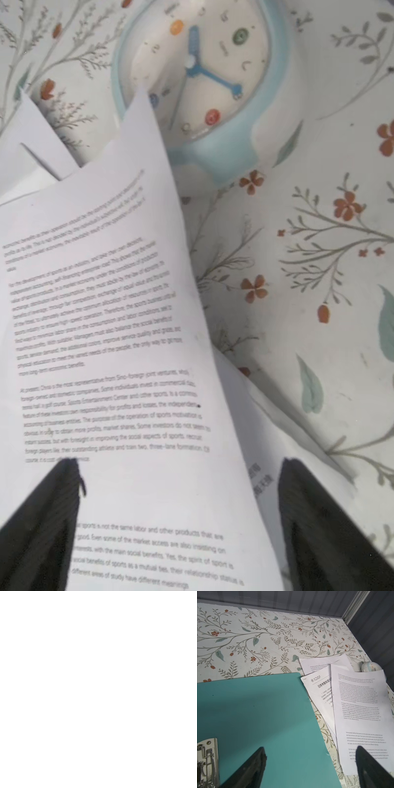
Question: In 3D, how far are the fingertips from the files located at <362, 710>? (Unit: millimetres)
Answer: 318 mm

